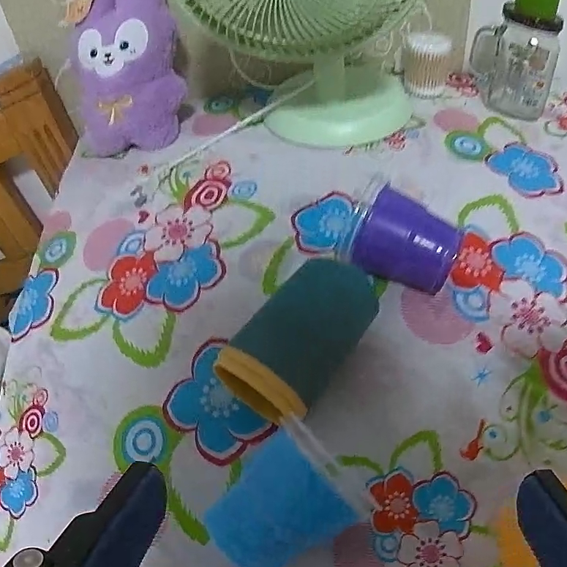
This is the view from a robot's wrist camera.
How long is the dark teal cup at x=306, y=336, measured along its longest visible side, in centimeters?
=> Roughly 12.0 centimeters.
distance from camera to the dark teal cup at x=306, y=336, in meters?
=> It's 0.278 meters away.
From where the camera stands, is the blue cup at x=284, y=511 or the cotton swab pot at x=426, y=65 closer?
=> I'd say the blue cup.
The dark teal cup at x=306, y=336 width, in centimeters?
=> Close to 6.4 centimeters.
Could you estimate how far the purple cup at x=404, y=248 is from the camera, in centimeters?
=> Approximately 31.4 centimeters.
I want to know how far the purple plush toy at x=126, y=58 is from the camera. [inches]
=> Roughly 15.0 inches from the viewpoint.
